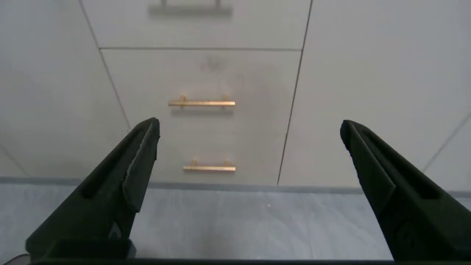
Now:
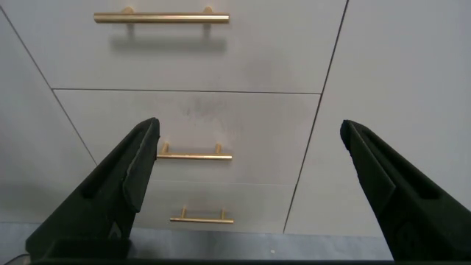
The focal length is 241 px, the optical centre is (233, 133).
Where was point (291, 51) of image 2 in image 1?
[277, 16]
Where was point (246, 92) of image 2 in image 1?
[245, 49]
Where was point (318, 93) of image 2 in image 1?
[298, 50]
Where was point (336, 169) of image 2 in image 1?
[317, 119]
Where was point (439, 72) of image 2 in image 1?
[384, 32]
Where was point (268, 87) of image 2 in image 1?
[262, 45]
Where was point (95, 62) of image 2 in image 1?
[137, 25]
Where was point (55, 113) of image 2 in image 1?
[102, 68]
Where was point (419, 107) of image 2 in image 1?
[374, 62]
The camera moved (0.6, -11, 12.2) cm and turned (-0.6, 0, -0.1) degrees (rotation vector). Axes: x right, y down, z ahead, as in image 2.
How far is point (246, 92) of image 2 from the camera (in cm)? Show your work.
Same point in image 1: (245, 49)
Lens distortion: small
With the camera's turn undone = (245, 49) rotated by (0.6, 0, 0.1) degrees = (245, 46)
Disparity in y = 46 - 92 = -46 px
Pixels from centre = 46 - 133 = -87 px
Depth = (focal length × move down - pixels from centre × move ahead) / disparity = (241 × (-11) - (-87) × 12.2) / (-46) = (-2651 - (-1061.4)) / (-46) = -1589.6 / (-46) = 34.6 cm
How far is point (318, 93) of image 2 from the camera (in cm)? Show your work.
Same point in image 1: (298, 50)
Lens distortion: small
With the camera's turn undone = (298, 50) rotated by (0.6, 0, 0.1) degrees = (298, 47)
Disparity in y = 47 - 93 = -46 px
Pixels from centre = 47 - 133 = -86 px
Depth = (focal length × move down - pixels from centre × move ahead) / disparity = (241 × (-11) - (-86) × 12.2) / (-46) = (-2651 - (-1049.2)) / (-46) = -1601.8 / (-46) = 34.8 cm
